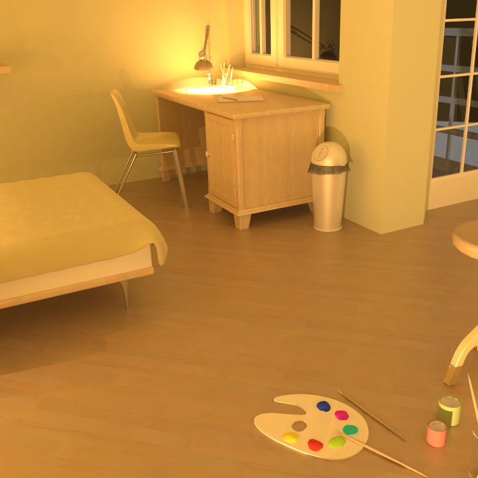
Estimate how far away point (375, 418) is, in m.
2.008
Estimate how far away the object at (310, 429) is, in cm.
197.6
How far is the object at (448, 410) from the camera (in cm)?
196.7
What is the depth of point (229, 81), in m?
4.596
